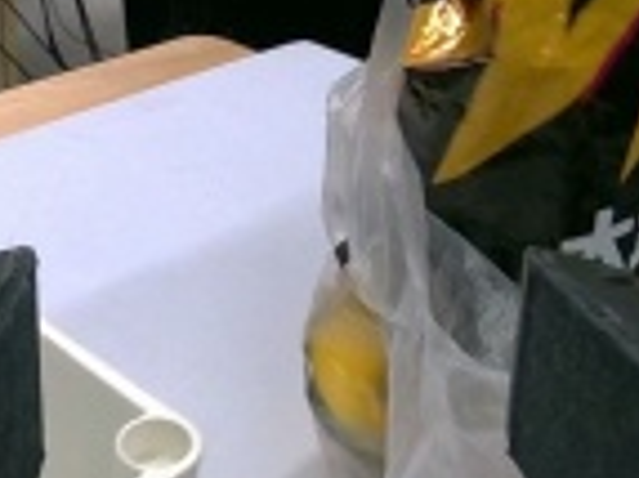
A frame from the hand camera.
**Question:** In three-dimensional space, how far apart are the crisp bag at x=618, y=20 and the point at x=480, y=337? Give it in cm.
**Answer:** ~7 cm

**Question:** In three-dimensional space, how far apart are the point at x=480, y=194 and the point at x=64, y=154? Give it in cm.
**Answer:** ~31 cm

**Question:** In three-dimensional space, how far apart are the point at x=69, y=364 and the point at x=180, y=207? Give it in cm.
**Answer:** ~22 cm

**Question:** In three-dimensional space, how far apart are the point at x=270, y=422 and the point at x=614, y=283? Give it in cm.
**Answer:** ~25 cm

